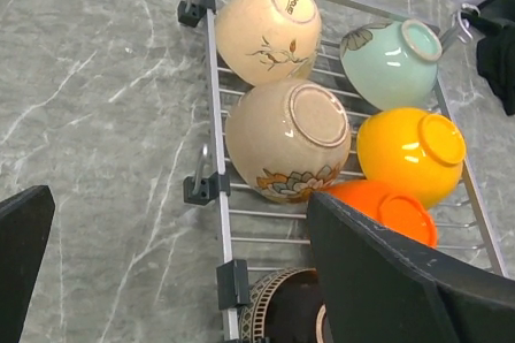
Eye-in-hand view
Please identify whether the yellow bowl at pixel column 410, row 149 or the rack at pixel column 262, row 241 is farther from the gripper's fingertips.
The yellow bowl.
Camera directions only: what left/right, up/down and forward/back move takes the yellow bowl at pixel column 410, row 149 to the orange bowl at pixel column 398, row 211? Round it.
Left: 0.03 m; down: 0.05 m; back: 0.04 m.
